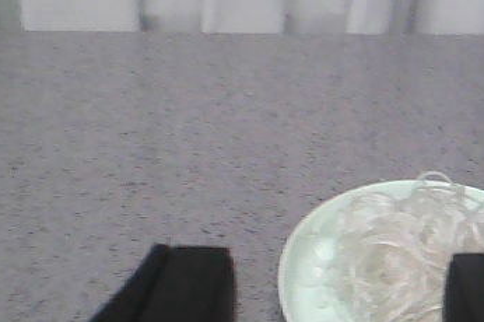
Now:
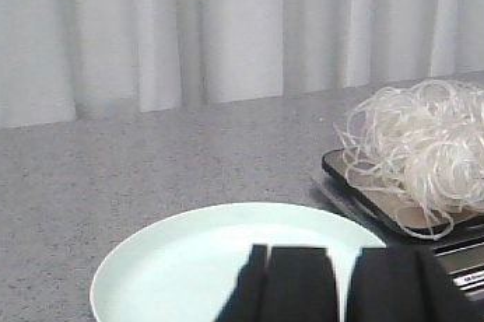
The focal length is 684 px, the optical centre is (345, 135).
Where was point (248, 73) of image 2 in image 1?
[464, 4]
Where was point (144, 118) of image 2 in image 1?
[350, 41]
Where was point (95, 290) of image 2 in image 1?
[284, 267]
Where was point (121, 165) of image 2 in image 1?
[320, 99]
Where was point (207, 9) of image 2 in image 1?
out of view
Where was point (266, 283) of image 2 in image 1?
on the gripper
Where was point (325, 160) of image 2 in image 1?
out of view
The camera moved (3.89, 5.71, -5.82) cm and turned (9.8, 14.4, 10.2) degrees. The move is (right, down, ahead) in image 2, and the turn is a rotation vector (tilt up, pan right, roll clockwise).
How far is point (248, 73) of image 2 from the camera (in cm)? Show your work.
In image 1: (464, 4)
Lens distortion: small
With the camera's turn undone = (464, 4) rotated by (-9.8, -14.4, -10.2) degrees = (277, 120)
Disparity in y = 120 - 73 = 47 px
Pixels from centre = 120 - 135 = -15 px
Depth = (focal length * move down - pixels from centre * move ahead) / disparity = (684 * 5.71 - (-15) * (-5.82)) / 47 = (3905.64 - 87.3) / 47 = 3818.34 / 47 = 81.2 cm
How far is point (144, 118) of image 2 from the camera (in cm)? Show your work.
In image 1: (350, 41)
Lens distortion: small
With the camera's turn undone = (350, 41) rotated by (-9.8, -14.4, -10.2) degrees = (169, 174)
Disparity in y = 174 - 118 = 56 px
Pixels from centre = 174 - 135 = 39 px
Depth = (focal length * move down - pixels from centre * move ahead) / disparity = (684 * 5.71 - 39 * (-5.82)) / 56 = (3905.64 - (-226.98)) / 56 = 4132.62 / 56 = 73.8 cm
